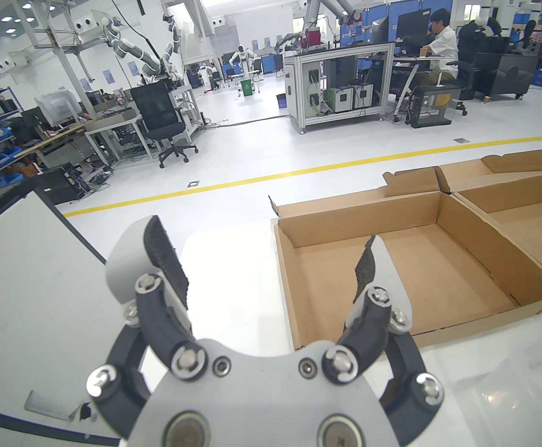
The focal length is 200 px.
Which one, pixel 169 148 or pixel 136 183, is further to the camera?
pixel 169 148

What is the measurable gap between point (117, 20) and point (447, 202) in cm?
461.0

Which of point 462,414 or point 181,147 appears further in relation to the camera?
point 181,147

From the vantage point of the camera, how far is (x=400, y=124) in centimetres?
267.0

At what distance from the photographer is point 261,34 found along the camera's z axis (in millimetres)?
4635

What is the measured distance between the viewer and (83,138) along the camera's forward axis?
10.770 feet

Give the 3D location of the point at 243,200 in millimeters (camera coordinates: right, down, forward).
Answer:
(-198, -254, 1954)

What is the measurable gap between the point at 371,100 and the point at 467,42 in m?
1.373

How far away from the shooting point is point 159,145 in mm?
3361

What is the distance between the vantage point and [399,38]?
245.0 cm

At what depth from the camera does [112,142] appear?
3.662 metres

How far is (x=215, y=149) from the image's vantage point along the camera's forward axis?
314.8cm

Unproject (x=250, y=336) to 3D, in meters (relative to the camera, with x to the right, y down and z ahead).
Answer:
(-0.020, 0.167, 0.303)

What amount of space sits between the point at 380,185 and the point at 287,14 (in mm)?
5188

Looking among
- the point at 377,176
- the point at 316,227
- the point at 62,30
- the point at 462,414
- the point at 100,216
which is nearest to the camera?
the point at 462,414

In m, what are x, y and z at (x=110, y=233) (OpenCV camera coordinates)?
(-1.523, 0.065, 1.950)

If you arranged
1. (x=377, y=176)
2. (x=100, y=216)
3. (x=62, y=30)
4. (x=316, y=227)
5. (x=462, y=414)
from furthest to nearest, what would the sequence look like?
1. (x=62, y=30)
2. (x=100, y=216)
3. (x=377, y=176)
4. (x=316, y=227)
5. (x=462, y=414)

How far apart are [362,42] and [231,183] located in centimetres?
282.4

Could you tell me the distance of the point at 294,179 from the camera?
206.0 cm

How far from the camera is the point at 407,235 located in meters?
0.379

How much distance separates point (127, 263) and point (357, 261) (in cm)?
35.4

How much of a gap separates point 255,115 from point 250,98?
1.310 meters

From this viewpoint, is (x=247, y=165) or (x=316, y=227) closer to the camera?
(x=316, y=227)
